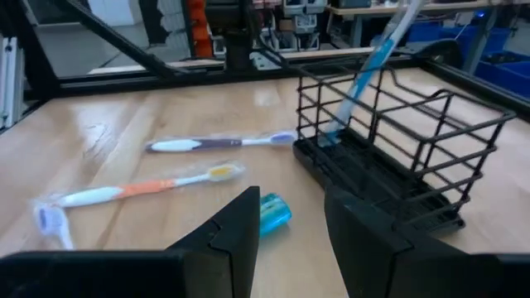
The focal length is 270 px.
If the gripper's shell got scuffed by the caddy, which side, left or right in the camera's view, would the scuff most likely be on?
Right.

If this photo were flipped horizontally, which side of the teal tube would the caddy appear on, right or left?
Left.

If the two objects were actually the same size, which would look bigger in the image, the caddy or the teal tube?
The teal tube.

